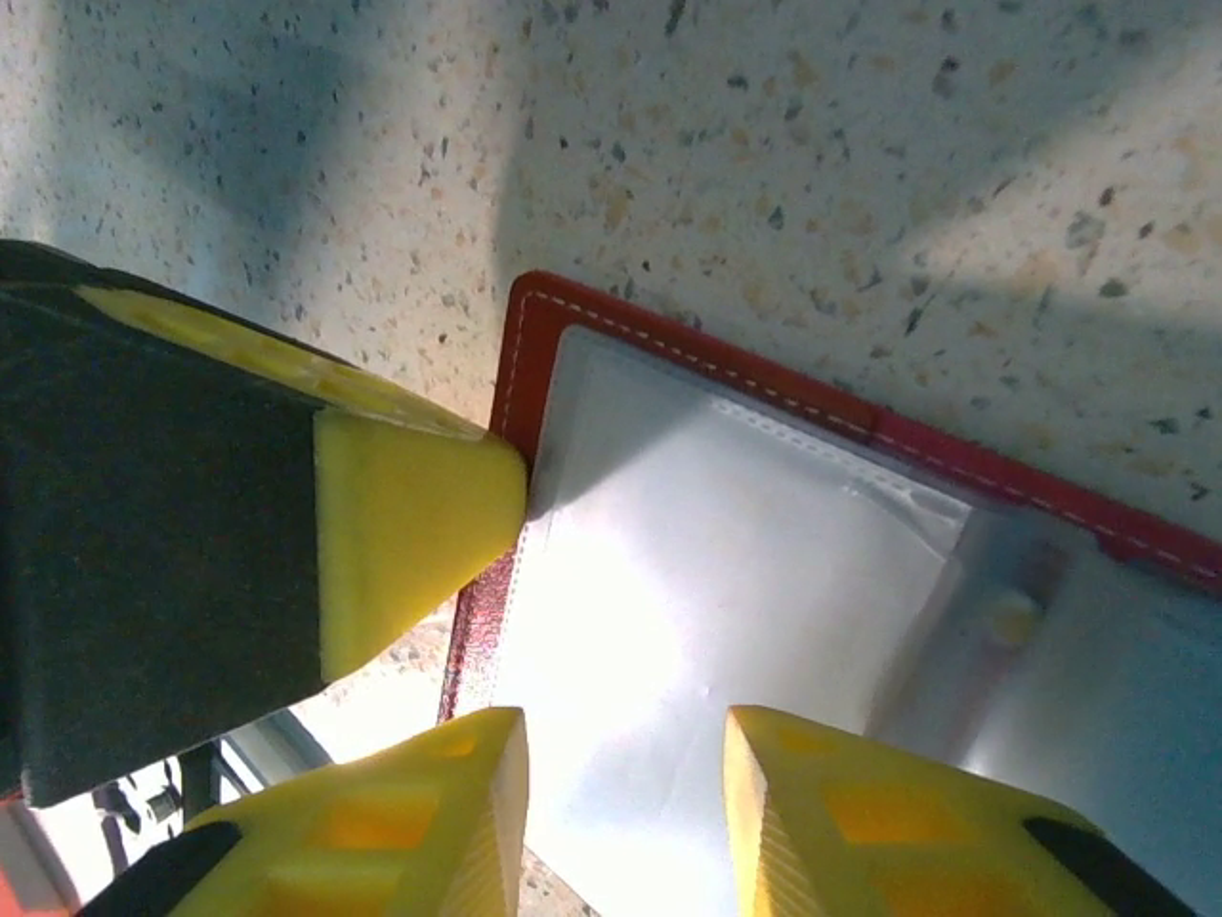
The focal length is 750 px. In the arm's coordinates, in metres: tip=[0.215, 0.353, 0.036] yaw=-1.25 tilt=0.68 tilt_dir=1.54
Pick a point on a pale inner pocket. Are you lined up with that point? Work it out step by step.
Pale inner pocket: pixel (745, 554)
Where the gripper would land, going straight down: (698, 684)
Error right in the image ~ 0.007 m
Error up in the image ~ 0.021 m
Image right, in the arm's axes = (cos(yaw), sin(yaw)) = (cos(-1.25), sin(-1.25)) = (0.315, -0.949)
Image up, in the arm's axes = (-sin(yaw), cos(yaw)) = (0.949, 0.315)
Move = error right * image right + error up * image up = 0.007 * (0.315, -0.949) + 0.021 * (0.949, 0.315) = (0.022, 0.000) m
Target = tip + move = (0.215, 0.353) + (0.022, 0.000) = (0.237, 0.353) m
Distance to move = sqrt(0.022**2 + 0.000**2) = 0.022 m
Lined up (within 0.02 m)? 0.022 >= 0.02, so no
